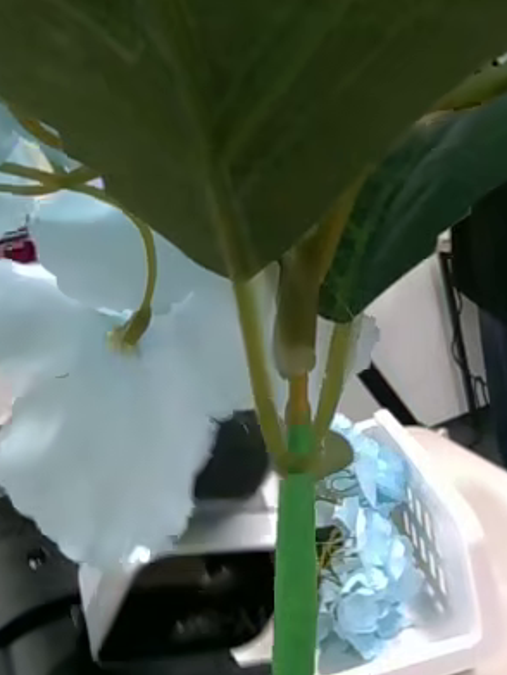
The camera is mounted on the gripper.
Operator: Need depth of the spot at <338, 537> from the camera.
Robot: 60.3 centimeters
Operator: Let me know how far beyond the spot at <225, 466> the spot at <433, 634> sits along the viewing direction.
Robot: 39.1 centimeters
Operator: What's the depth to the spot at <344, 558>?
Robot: 58.0 centimeters
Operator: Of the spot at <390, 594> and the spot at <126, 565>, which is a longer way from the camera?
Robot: the spot at <390, 594>
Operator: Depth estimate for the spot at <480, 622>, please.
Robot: 47.7 centimeters
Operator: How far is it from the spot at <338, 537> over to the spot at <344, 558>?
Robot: 2.6 centimeters
